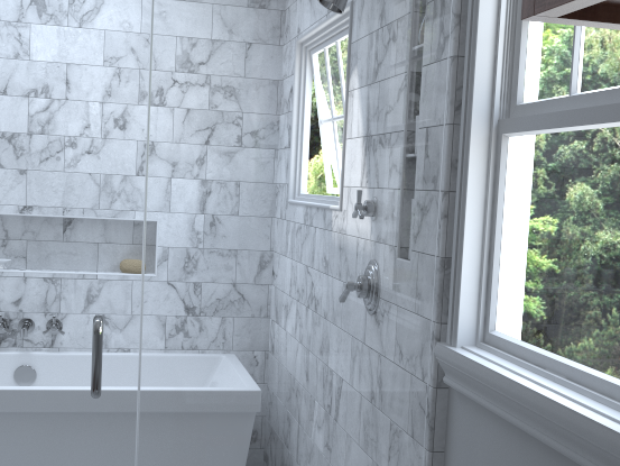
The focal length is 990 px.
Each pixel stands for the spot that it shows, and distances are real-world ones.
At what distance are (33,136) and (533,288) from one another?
7912 millimetres

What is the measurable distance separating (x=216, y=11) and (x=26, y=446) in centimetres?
356

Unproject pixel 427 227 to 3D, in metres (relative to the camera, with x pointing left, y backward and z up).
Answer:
(-0.64, -5.40, 0.03)

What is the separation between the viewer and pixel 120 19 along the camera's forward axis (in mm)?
7044

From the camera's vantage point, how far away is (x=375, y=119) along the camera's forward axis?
601cm

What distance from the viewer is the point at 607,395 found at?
176cm

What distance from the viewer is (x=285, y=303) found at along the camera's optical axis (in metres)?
6.40

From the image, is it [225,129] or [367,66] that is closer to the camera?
[367,66]

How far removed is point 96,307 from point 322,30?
2.42 meters

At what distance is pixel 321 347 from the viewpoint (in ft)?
18.8

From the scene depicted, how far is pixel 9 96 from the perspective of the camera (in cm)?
659

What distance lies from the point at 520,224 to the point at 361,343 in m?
1.15

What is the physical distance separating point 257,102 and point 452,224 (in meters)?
4.89

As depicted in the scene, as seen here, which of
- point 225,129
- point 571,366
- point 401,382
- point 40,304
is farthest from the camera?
point 225,129

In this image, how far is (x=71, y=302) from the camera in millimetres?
6167

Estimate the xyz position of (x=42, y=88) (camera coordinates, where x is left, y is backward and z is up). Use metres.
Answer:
(1.77, -6.68, 0.95)

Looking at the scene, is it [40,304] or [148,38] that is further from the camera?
[148,38]

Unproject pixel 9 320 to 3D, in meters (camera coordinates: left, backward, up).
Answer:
(1.81, -6.02, -0.53)

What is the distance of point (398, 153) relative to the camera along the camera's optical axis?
5760 mm

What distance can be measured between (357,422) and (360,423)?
0.11 ft

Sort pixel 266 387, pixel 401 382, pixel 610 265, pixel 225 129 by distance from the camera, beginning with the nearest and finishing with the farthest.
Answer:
1. pixel 401 382
2. pixel 266 387
3. pixel 225 129
4. pixel 610 265

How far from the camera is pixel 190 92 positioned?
701cm

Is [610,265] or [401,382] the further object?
[610,265]
